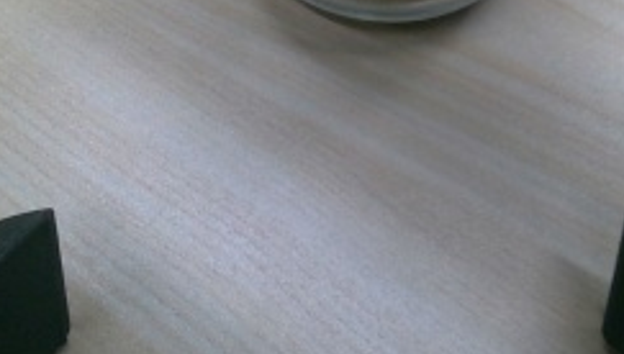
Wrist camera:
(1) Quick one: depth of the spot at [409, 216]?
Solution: 147 mm.
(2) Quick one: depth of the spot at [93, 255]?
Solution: 140 mm.
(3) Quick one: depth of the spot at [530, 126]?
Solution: 162 mm.
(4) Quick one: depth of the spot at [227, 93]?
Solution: 166 mm.
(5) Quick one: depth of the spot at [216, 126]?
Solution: 160 mm.
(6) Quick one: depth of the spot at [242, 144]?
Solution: 157 mm.
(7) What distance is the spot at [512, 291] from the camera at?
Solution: 138 mm.
